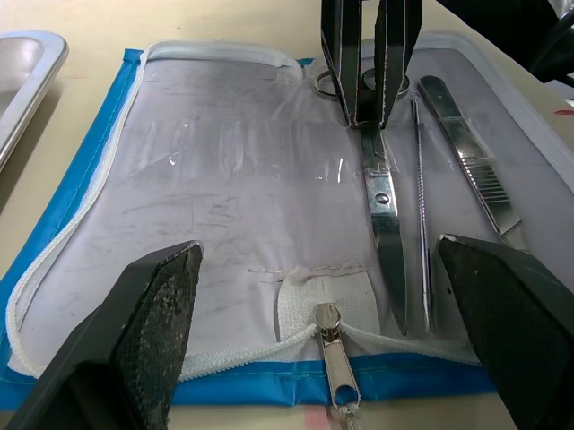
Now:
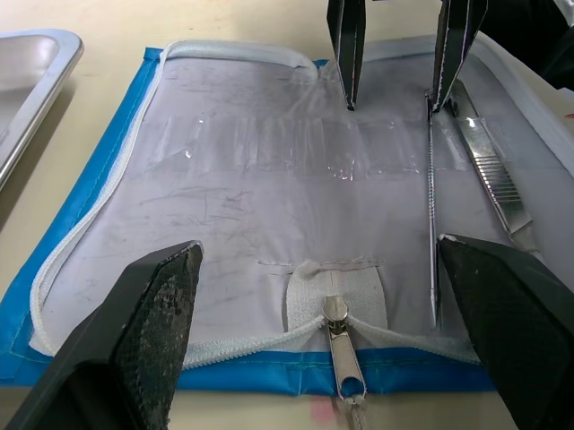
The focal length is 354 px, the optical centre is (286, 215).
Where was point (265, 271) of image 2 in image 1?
[255, 279]
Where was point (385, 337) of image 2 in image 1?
[378, 343]
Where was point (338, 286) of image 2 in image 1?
[329, 292]
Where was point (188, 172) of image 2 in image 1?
[173, 178]
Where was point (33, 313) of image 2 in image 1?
[10, 331]
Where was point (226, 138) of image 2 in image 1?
[211, 142]
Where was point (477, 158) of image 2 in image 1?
[463, 158]
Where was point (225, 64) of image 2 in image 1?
[208, 65]
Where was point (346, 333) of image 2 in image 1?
[339, 340]
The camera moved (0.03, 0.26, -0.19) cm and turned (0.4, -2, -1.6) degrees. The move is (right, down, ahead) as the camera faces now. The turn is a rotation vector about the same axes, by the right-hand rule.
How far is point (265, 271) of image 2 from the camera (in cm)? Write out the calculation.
In image 1: (255, 279)
Lens distortion: small
Corrected for the turn = (255, 279) rotated by (-0.4, 2, 1.6) degrees = (266, 281)
Disparity in y = 281 - 271 = 10 px
Pixels from centre = 281 - 215 = 66 px
Depth = (focal length × move down - pixels from centre × move ahead) / disparity = (354 × 0.26 - 66 × (-0.19)) / 10 = (92.04 - (-12.54)) / 10 = 104.58 / 10 = 10.5 cm
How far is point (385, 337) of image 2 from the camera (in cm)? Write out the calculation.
In image 1: (378, 343)
Lens distortion: small
Corrected for the turn = (378, 343) rotated by (-0.4, 2, 1.6) degrees = (388, 350)
Disparity in y = 350 - 337 = 13 px
Pixels from centre = 350 - 215 = 135 px
Depth = (focal length × move down - pixels from centre × move ahead) / disparity = (354 × 0.26 - 135 × (-0.19)) / 13 = (92.04 - (-25.65)) / 13 = 117.69 / 13 = 9.1 cm
